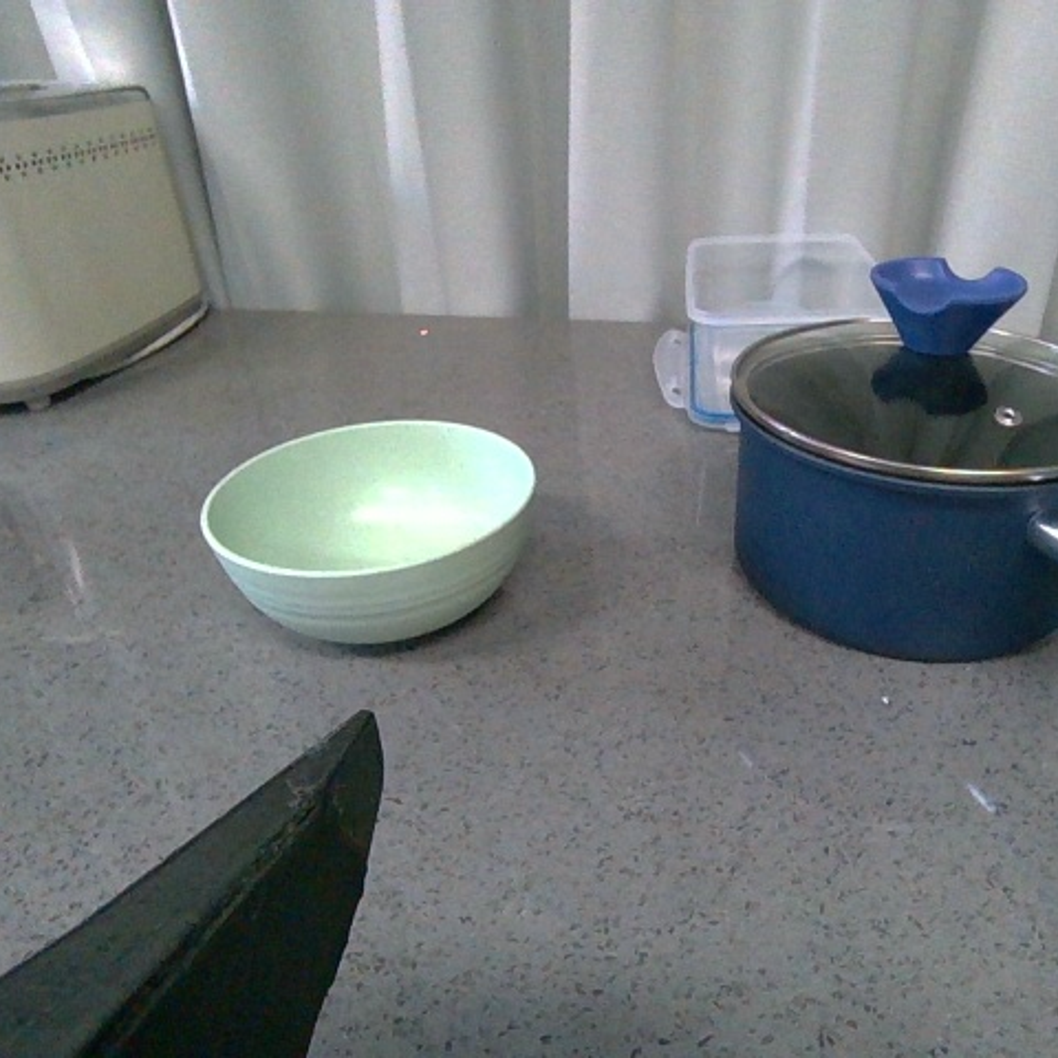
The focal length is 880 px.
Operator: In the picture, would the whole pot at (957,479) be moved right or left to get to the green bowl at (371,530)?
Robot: left
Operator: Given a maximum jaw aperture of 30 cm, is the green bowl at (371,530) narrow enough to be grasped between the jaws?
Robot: Yes.
